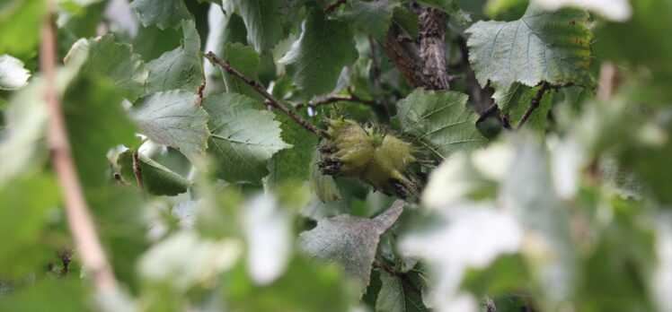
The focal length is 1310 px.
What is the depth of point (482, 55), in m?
0.811
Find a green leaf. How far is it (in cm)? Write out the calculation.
Pixel: (541, 221)
Edge pixels: (519, 144), (561, 302)
Size in pixels = sqrt((561 - 519)^2 + (302 - 144)^2) = 163 px
Physical size ≈ 6.0 cm
Distance = focal length * physical size / size in pixels = 1310 * 6.0 / 163 = 48.2 cm
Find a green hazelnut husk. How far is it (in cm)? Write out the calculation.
Pixel: (369, 158)
Edge pixels: (327, 133), (419, 183)
Size in pixels = sqrt((419 - 327)^2 + (183 - 133)^2) = 105 px
Physical size ≈ 6.4 cm
Distance = focal length * physical size / size in pixels = 1310 * 6.4 / 105 = 79.8 cm
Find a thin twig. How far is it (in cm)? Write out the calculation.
Pixel: (265, 94)
Edge pixels: (207, 53), (325, 135)
Size in pixels = sqrt((325 - 207)^2 + (135 - 53)^2) = 144 px
Physical size ≈ 9.4 cm
Distance = focal length * physical size / size in pixels = 1310 * 9.4 / 144 = 85.5 cm
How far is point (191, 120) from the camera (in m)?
0.779
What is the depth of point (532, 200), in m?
0.482
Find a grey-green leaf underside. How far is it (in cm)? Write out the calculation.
Pixel: (532, 48)
Edge pixels: (469, 54), (589, 44)
Size in pixels = sqrt((589 - 469)^2 + (54 - 44)^2) = 120 px
Physical size ≈ 7.4 cm
Distance = focal length * physical size / size in pixels = 1310 * 7.4 / 120 = 80.8 cm
